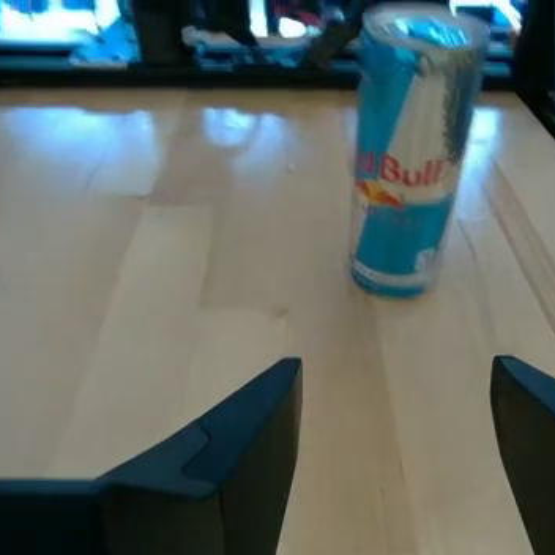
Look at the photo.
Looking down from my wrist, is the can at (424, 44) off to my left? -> No.
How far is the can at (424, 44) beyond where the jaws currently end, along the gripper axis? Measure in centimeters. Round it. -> 12 cm.
